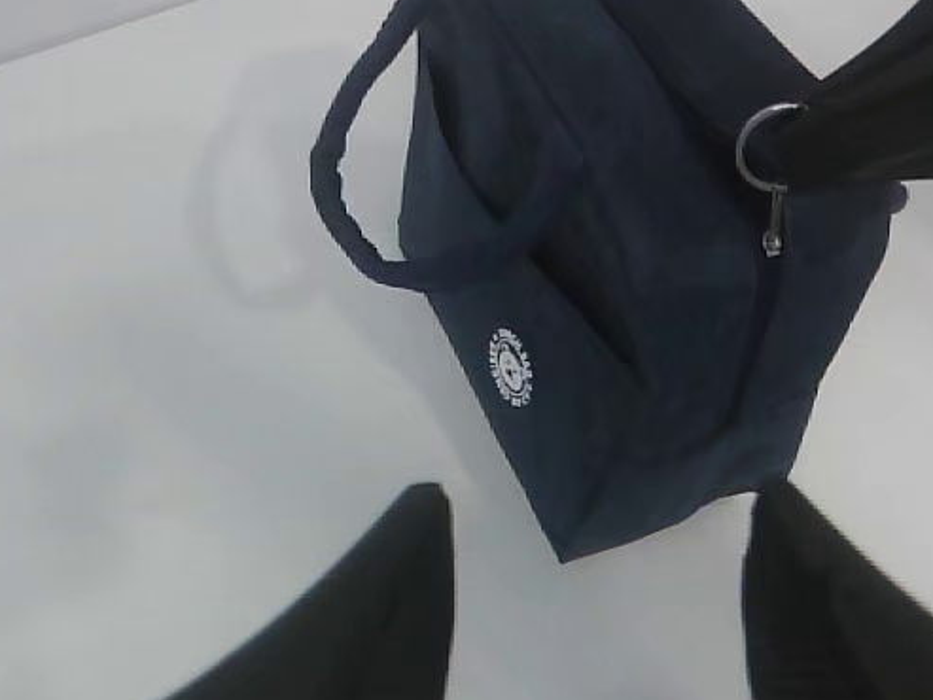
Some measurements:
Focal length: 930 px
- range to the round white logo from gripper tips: 0.27 m
